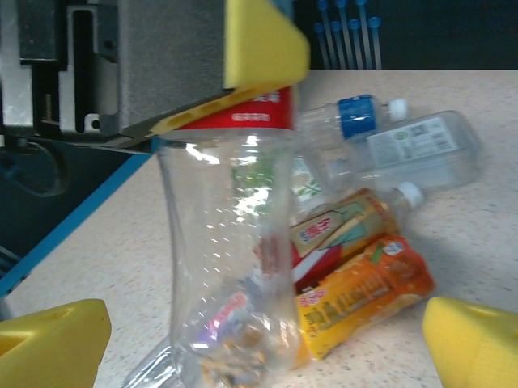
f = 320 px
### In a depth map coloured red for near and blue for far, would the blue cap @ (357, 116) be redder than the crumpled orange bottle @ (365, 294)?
No.

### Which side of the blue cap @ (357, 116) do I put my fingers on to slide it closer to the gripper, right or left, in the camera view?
Right.

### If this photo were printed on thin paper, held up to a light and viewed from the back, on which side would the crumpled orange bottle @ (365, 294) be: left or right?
Left.

